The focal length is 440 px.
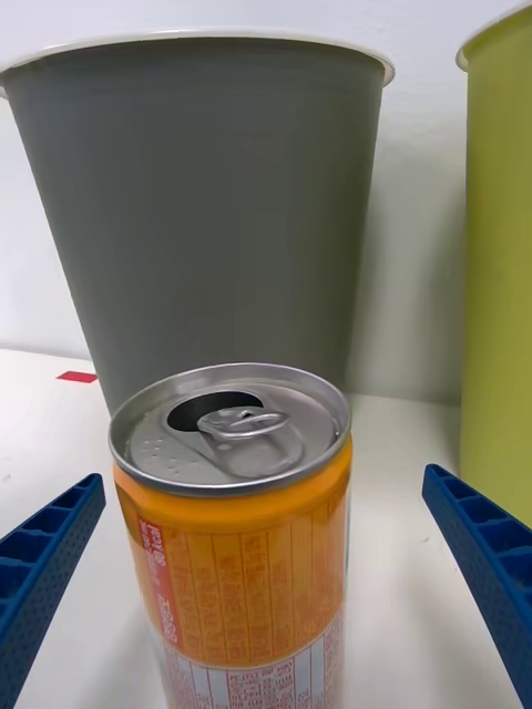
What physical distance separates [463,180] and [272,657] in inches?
12.30

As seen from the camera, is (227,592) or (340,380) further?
(340,380)

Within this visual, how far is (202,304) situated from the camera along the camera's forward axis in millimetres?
193

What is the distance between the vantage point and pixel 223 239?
0.590 ft

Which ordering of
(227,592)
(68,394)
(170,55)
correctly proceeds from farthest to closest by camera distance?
1. (68,394)
2. (170,55)
3. (227,592)

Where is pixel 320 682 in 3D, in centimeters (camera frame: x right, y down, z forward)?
(1.3, 7.8, 10.3)

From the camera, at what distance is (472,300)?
8.15 inches

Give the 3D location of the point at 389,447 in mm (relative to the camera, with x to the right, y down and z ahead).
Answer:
(89, 65, 308)

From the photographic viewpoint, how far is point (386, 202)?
0.318 metres

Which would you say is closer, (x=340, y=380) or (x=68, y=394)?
(x=340, y=380)

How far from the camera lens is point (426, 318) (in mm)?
348

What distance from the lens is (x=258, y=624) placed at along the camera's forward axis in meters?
0.084

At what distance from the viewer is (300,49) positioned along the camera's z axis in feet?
0.499

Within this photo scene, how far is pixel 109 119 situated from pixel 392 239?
23.1 centimetres

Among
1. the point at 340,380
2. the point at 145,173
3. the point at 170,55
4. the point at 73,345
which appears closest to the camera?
the point at 170,55

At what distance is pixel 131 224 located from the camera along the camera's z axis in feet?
0.582

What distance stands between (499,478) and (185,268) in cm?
18.0

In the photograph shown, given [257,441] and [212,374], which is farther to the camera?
[212,374]

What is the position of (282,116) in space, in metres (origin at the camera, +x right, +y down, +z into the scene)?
(0.007, -0.090, 0.162)

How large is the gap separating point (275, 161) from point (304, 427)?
12.0 cm

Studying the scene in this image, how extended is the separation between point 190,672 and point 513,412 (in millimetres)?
166

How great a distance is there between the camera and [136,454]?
85mm

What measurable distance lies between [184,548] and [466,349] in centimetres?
19.3
